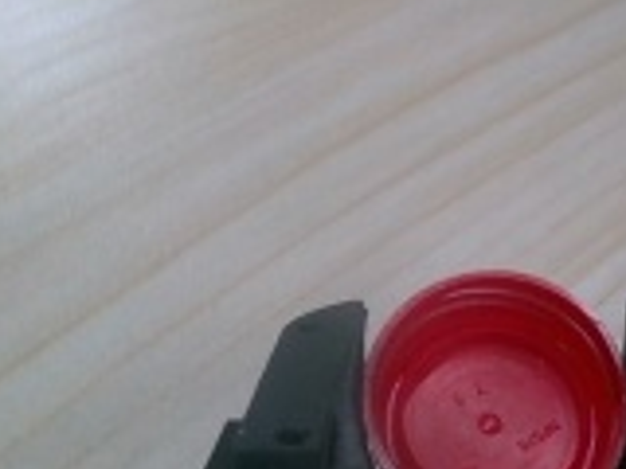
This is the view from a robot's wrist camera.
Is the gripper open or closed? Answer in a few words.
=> Open, around the cap
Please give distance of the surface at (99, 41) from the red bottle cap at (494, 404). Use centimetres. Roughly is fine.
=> 13 centimeters.
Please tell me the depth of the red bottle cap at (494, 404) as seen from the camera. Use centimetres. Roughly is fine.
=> 9 centimeters.
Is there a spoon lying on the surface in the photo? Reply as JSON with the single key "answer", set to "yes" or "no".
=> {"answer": "no"}
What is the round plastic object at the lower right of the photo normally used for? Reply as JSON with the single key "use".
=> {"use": "closing a bottle"}
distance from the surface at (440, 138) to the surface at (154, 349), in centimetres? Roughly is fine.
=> 8 centimeters.
